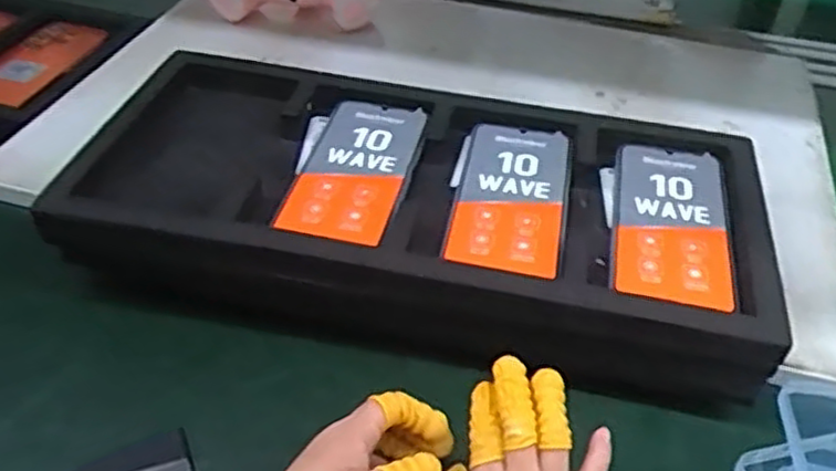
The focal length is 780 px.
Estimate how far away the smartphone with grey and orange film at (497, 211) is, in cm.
56.5
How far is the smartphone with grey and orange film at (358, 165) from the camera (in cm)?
57.8
